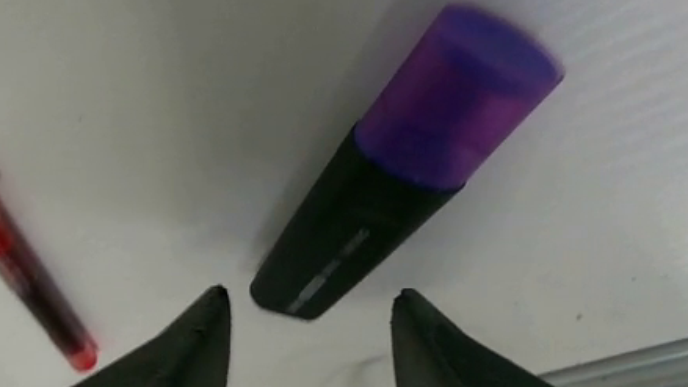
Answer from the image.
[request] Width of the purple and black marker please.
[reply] ~2.5 centimetres
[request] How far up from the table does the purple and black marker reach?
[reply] ~1.6 centimetres
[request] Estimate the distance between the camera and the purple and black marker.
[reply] ~10.6 centimetres
